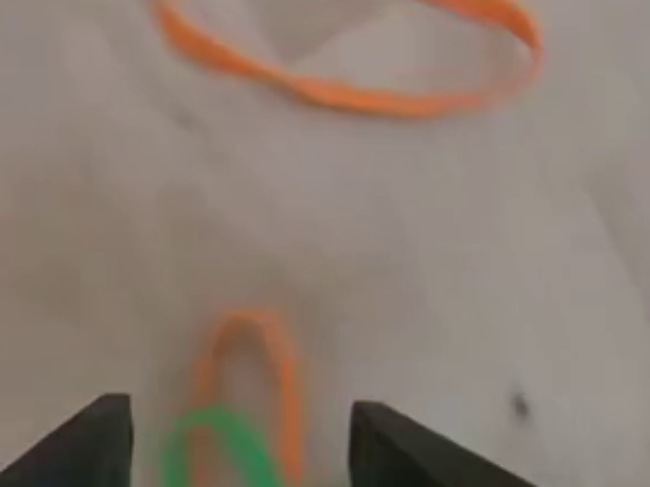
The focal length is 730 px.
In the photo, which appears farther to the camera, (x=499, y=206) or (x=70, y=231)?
(x=499, y=206)

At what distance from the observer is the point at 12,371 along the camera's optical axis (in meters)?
0.145

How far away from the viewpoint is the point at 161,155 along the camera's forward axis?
0.490ft

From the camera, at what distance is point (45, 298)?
5.74 inches

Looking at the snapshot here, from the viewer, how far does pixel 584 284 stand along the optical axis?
174mm

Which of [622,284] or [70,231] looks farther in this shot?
[622,284]

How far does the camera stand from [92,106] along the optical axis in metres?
0.145

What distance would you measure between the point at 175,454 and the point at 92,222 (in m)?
0.054

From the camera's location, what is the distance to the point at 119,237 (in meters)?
0.149

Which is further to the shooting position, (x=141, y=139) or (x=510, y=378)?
(x=510, y=378)

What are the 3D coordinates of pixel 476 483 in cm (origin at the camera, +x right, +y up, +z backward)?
(1.6, -2.6, -8.0)

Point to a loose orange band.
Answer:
(342,41)

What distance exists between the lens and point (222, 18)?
0.493 feet

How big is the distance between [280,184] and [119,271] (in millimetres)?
39

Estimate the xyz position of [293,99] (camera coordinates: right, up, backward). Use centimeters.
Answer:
(-0.7, 3.0, -15.5)

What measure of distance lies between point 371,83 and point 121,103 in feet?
0.171

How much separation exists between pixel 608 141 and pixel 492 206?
28mm

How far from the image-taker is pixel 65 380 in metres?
0.148
